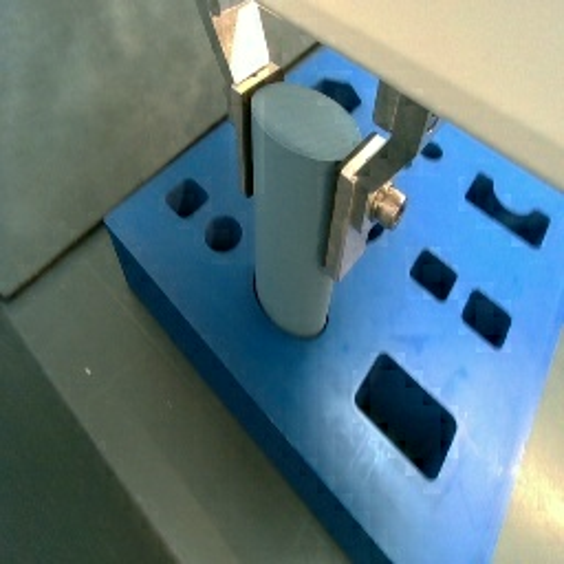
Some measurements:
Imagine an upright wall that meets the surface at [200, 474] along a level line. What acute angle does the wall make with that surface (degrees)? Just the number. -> 90
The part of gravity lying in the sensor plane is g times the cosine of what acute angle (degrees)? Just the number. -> 54
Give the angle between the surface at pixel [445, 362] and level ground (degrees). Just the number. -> 0
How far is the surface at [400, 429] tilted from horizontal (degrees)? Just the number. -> 87
